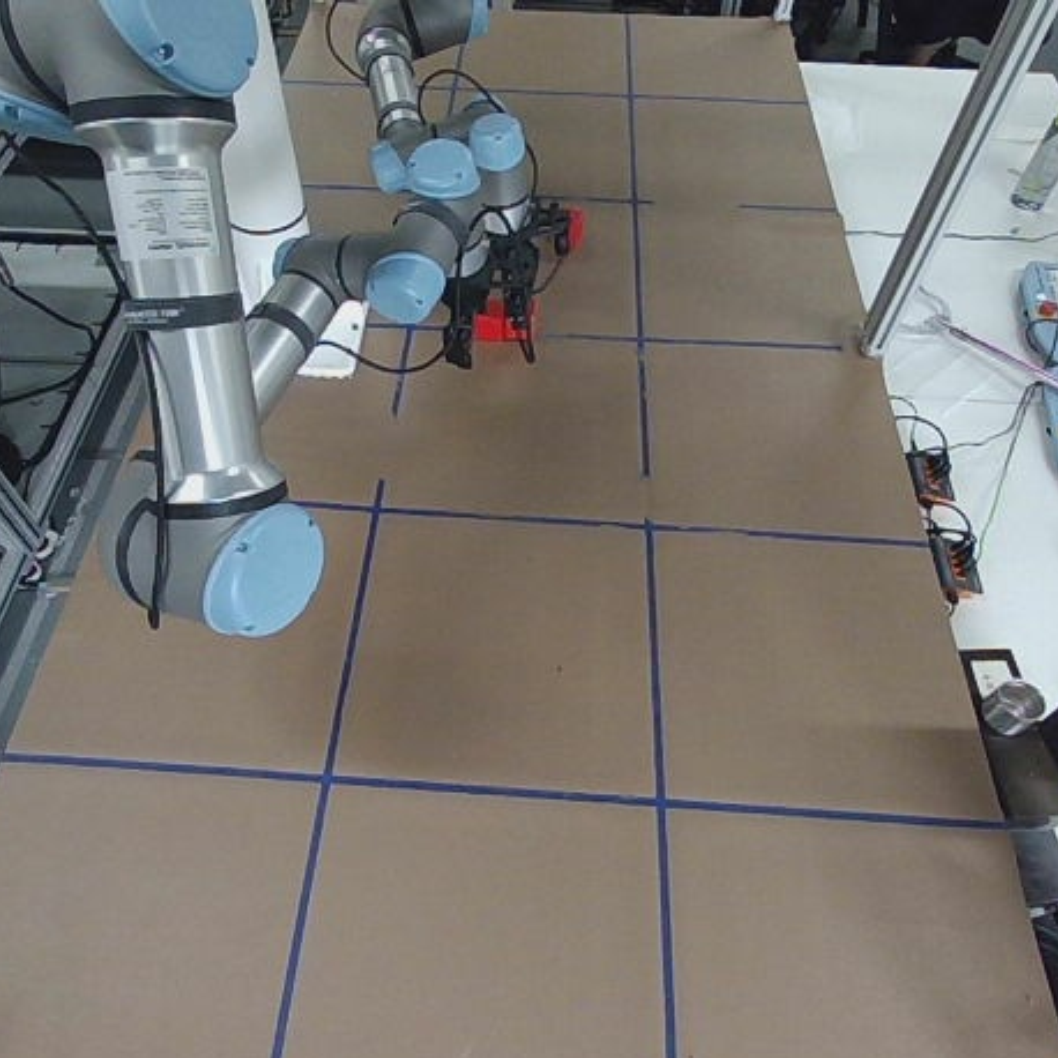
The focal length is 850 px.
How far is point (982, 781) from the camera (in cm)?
102.5
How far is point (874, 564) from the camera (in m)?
1.202
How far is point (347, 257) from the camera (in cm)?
93.3
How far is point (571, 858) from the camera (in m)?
0.969
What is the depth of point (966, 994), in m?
0.890
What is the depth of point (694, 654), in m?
1.120
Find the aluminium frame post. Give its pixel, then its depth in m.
(999, 84), 1.064 m
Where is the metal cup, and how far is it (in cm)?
(1012, 705), 108.9 cm
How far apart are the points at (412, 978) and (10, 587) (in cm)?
160.9
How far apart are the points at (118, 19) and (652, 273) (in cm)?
115.9
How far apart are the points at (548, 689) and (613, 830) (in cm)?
19.0
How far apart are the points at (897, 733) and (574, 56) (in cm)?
174.1
